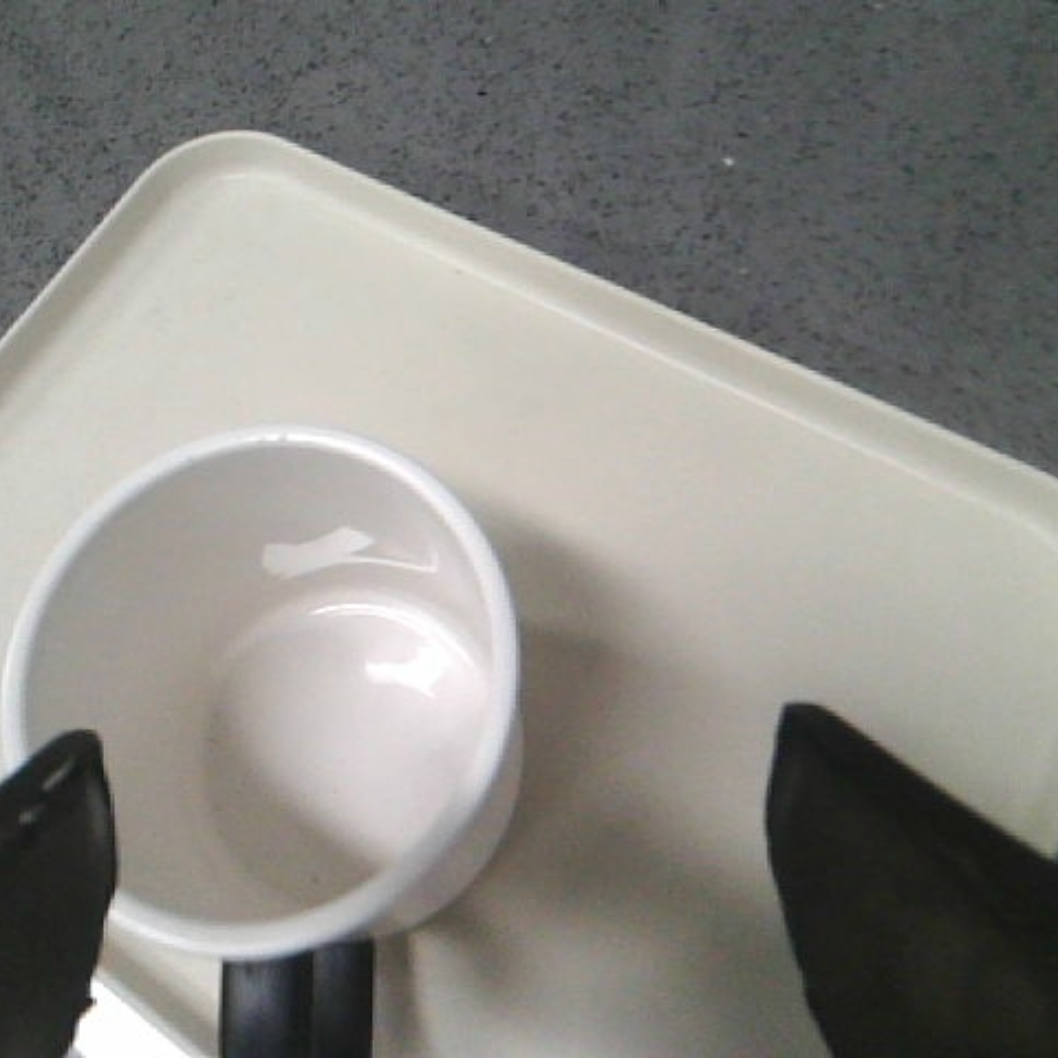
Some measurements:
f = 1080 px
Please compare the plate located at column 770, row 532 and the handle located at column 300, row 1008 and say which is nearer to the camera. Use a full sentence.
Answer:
Weighing the plate located at column 770, row 532 against the handle located at column 300, row 1008 for camera distance, the nearer is the handle.
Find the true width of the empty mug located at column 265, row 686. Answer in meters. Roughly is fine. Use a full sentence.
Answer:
To fit around the empty mug located at column 265, row 686, the fingers should spread 0.10 meters.
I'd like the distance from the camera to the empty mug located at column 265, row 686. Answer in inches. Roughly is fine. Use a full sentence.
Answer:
From the viewpoint of this photo, the empty mug located at column 265, row 686 is 11 inches away.
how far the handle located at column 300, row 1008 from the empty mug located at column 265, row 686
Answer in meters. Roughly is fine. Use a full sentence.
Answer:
Measured in 3D, the distance from the handle located at column 300, row 1008 to the empty mug located at column 265, row 686 is 0.09 meters.
